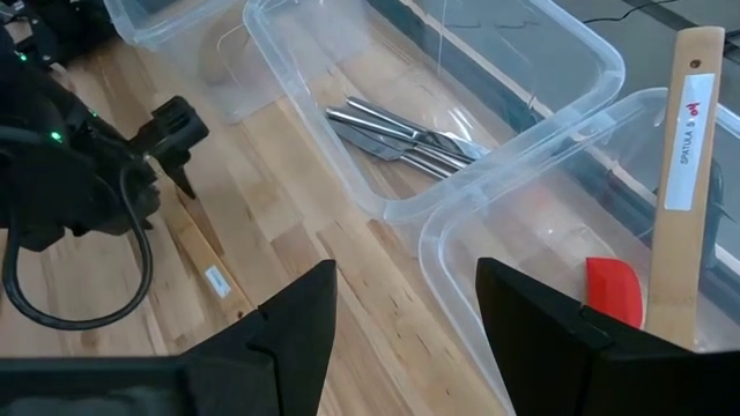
Prompt: In the camera image, does the wooden handle near 685,198 fail to be on the gripper's right?
Response: No.

Prompt: With the camera turning rightward, would whatever is at the centre of the current view leave the shot later or earlier than the wooden handle near 685,198?
Response: Earlier.

